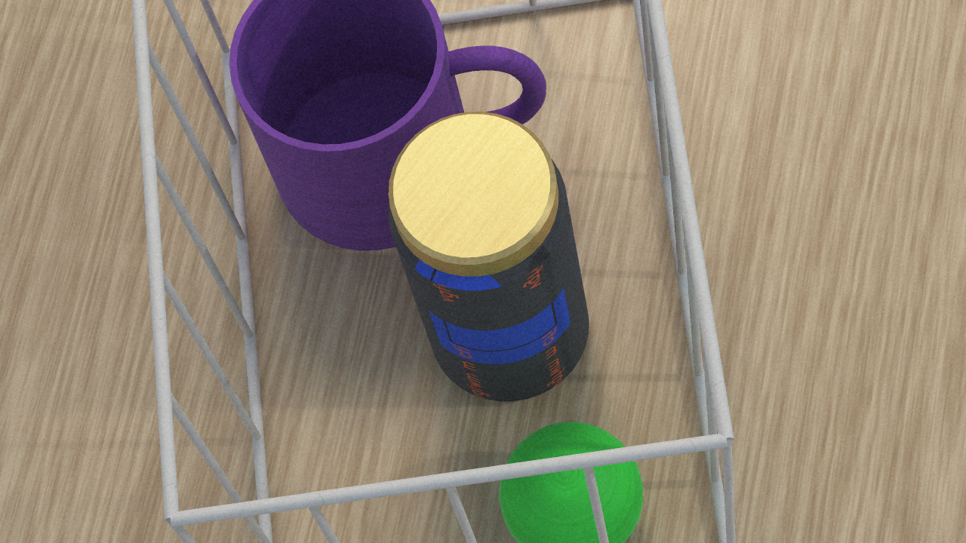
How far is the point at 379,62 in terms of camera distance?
1045 mm

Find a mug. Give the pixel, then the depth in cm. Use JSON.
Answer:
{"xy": [352, 97], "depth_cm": 105.1}

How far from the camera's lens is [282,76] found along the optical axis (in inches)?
40.11

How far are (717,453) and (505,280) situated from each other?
121mm

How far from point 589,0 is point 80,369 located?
274 mm

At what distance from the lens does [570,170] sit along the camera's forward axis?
103.0cm

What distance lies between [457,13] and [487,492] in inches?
8.68

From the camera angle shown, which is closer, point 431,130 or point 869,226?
point 431,130

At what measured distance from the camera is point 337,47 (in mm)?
1029

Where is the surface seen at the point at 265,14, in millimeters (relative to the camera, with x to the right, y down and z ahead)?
(-89, -105, 975)

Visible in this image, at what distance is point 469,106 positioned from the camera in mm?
1047

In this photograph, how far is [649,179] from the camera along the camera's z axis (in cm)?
102.4

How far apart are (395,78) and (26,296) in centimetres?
18.7

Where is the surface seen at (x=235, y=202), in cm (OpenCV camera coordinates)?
(-10.7, -3.0, 103.6)

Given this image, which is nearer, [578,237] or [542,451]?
[542,451]

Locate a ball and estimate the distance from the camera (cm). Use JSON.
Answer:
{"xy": [567, 492], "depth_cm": 91.5}

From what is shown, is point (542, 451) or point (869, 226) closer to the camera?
point (542, 451)

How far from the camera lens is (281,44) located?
1001 mm

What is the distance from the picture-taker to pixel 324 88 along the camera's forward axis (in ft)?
3.458
